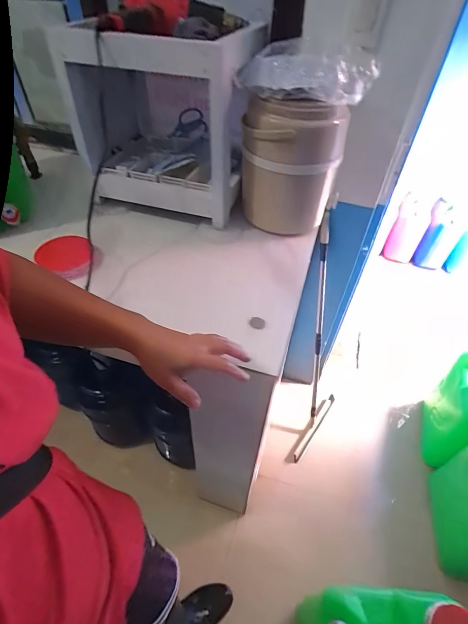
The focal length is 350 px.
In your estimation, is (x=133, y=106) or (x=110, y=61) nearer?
(x=110, y=61)

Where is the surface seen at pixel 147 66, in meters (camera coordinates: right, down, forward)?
(-0.157, -0.446, 0.636)

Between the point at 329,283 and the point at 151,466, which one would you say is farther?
the point at 151,466

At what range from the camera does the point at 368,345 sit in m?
2.057

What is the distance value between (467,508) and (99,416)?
3.913ft

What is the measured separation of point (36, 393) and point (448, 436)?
4.550 ft

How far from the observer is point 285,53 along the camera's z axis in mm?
695

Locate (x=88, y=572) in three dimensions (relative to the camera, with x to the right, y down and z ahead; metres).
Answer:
(-0.147, 0.264, 0.355)

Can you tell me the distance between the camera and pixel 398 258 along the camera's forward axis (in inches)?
98.70

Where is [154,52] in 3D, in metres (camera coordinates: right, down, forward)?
(-0.145, -0.472, 0.637)

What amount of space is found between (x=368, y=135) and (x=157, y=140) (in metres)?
0.573

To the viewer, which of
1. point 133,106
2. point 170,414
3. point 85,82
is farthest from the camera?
point 170,414

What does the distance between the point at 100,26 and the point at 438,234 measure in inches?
88.74

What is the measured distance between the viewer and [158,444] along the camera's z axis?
1352 mm

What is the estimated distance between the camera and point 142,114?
962 mm

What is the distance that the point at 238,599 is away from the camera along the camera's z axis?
3.863 feet

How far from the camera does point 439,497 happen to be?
3.884ft

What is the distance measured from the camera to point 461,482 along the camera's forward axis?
1121 mm

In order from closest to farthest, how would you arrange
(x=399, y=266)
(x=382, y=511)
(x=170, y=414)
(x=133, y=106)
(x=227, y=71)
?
(x=227, y=71), (x=133, y=106), (x=170, y=414), (x=382, y=511), (x=399, y=266)

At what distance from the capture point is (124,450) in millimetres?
1344

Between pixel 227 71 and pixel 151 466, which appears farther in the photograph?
pixel 151 466

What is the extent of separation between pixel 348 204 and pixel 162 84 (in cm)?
61.8

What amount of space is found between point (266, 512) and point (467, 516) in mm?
643
